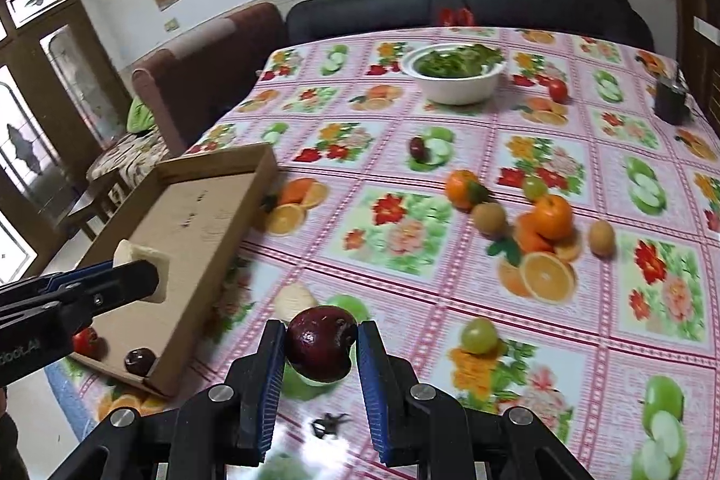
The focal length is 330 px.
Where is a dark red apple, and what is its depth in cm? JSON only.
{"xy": [320, 336], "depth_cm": 11.6}
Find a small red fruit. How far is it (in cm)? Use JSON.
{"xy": [556, 86], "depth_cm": 32.5}
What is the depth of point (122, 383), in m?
0.239
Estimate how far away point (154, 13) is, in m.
2.018
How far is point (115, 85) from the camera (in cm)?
267.3
